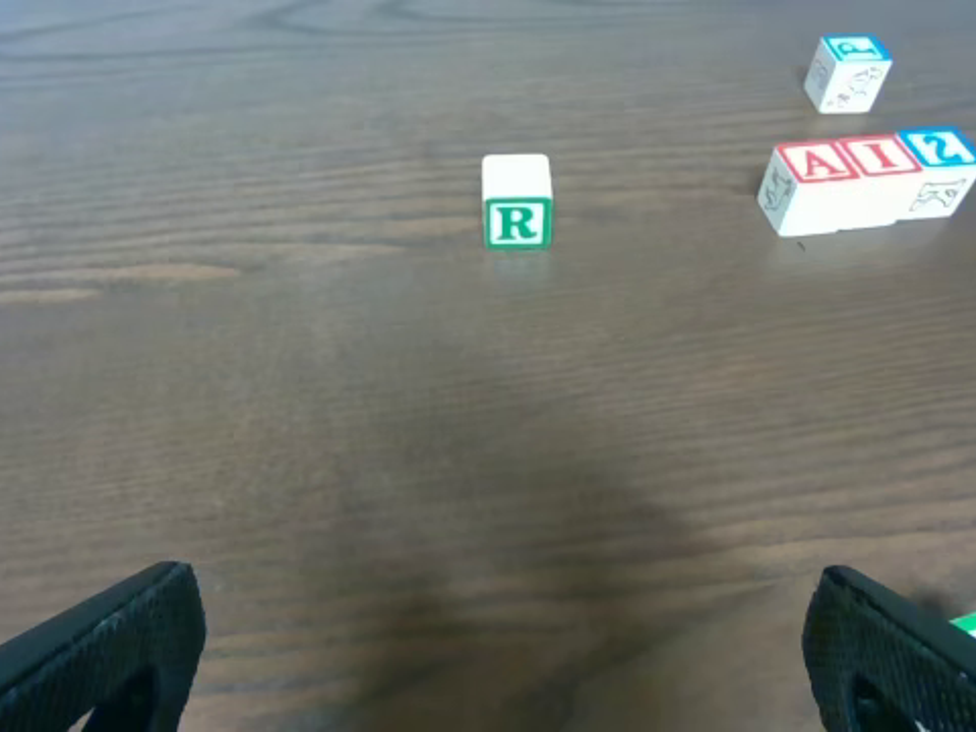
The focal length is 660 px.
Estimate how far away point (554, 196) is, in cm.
32.8
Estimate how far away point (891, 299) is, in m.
0.282
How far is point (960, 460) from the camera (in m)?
0.234
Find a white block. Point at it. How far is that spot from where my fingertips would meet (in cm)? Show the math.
Where the fingertips would meet: at (492, 600), depth ≈ 9.5 cm
White block: at (952, 161), depth ≈ 29.3 cm
Forward = object depth - fingertip depth = 29.3 - 9.5 = 19.8 cm
Right of the fingertips ≈ 20.4 cm
Down from the fingertips ≈ -12.5 cm
Straight-line distance = √(forward² + right² + down²) = √(19.8² + 20.4² + (-12.5)²) = 31.1 cm
